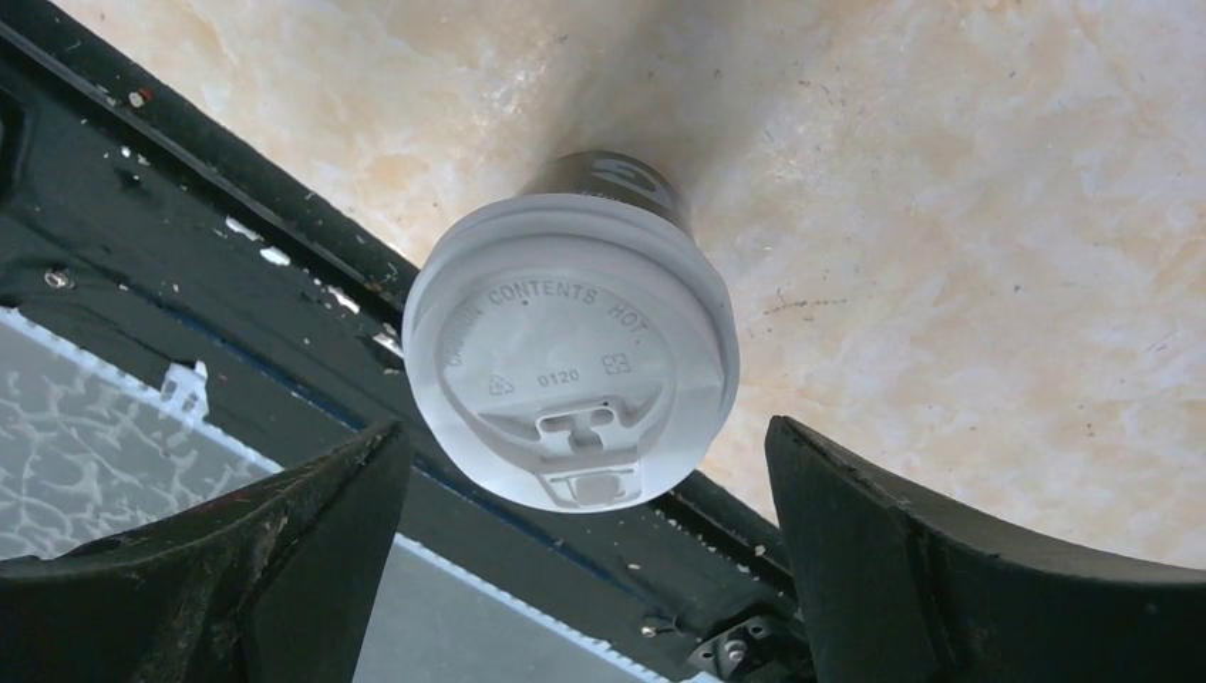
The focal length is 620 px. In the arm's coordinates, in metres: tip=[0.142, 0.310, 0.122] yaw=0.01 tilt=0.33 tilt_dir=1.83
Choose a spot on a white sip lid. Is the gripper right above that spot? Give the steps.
White sip lid: at (571, 333)
Going straight down, the gripper lands at: (590, 408)
Gap right in the picture ≈ -0.005 m
Gap up in the picture ≈ 0.023 m
Picture right, in the arm's axes = (cos(yaw), sin(yaw)) = (cos(0.01), sin(0.01)) = (1.000, 0.010)
Picture up, in the arm's axes = (-sin(yaw), cos(yaw)) = (-0.010, 1.000)
Move = gap right × picture right + gap up × picture up = -0.005 × (1.000, 0.010) + 0.023 × (-0.010, 1.000) = (-0.005, 0.023) m
New position = tip + move = (0.142, 0.310) + (-0.005, 0.023) = (0.137, 0.333) m
Distance to move = √((-0.005)² + 0.023²) = 0.024 m
Lined up (within 0.02 m)? 0.024 ≥ 0.02, so no
